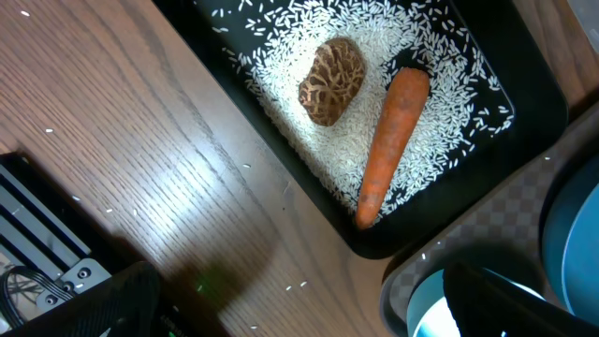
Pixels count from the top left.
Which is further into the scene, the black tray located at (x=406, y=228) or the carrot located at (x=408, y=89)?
the black tray

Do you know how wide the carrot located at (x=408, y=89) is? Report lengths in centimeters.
about 2.4 centimeters

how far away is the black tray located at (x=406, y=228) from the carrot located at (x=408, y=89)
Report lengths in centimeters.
about 11.2 centimeters

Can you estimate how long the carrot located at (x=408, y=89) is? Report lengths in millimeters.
about 130 millimeters

